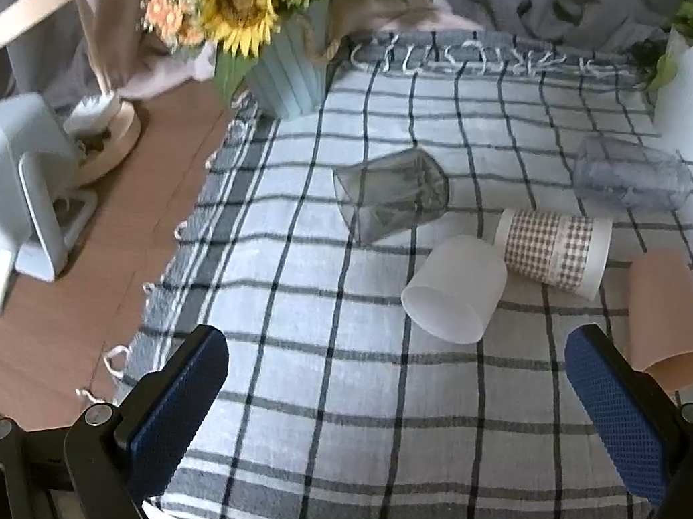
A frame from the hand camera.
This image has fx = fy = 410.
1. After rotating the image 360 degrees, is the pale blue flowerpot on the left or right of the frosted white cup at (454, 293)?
left
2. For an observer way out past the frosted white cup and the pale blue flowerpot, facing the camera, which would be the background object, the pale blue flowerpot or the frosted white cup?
the frosted white cup
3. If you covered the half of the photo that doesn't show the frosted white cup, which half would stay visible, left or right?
right
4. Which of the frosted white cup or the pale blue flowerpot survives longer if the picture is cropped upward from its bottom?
the pale blue flowerpot
